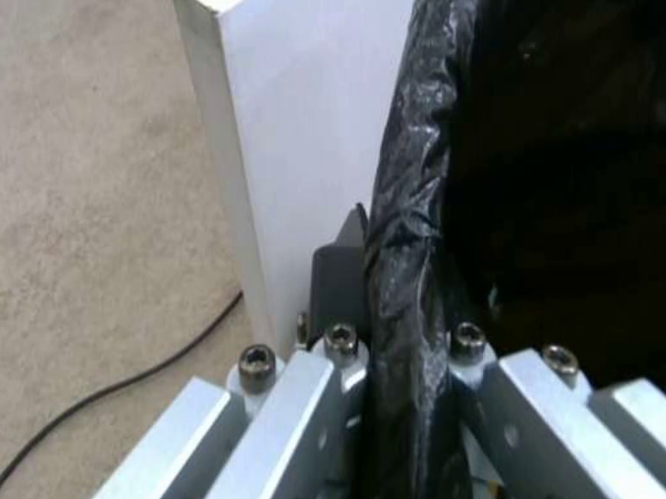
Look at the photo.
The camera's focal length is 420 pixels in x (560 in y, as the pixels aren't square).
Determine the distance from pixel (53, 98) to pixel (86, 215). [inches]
9.8 in.
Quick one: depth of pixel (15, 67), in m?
0.814 m.
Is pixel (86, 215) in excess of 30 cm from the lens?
Yes.
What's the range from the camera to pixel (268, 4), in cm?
16.8 cm.
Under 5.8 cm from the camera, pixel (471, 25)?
No.
